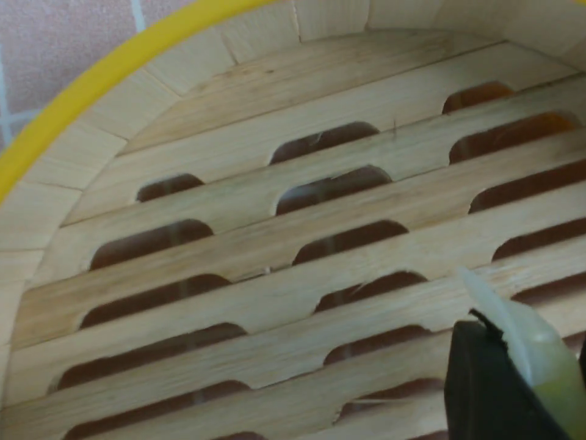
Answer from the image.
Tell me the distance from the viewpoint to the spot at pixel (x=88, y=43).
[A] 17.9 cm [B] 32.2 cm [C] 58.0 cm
A
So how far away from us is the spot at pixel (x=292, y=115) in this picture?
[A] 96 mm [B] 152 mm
B
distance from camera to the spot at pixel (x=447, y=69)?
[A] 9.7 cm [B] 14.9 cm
B
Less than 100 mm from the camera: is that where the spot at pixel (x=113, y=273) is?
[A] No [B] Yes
A
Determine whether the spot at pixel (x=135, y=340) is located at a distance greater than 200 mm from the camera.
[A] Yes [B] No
B
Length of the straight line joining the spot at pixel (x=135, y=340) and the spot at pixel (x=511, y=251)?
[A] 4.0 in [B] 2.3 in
A
